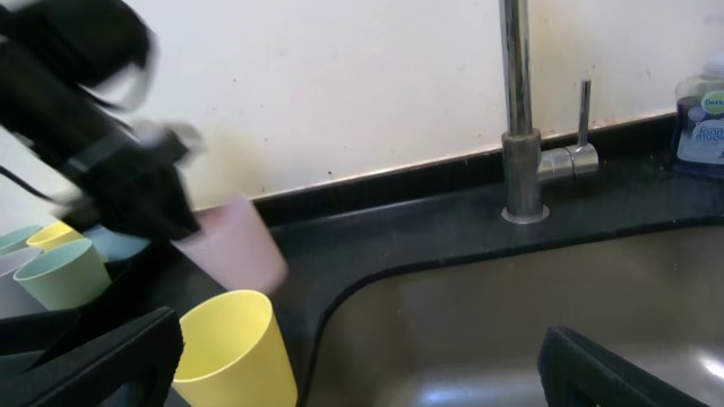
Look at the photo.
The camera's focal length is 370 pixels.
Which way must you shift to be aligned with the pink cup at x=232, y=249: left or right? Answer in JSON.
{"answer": "left"}
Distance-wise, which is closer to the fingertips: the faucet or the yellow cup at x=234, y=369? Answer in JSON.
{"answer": "yellow cup"}
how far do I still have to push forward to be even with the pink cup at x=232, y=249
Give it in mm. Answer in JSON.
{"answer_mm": 199}
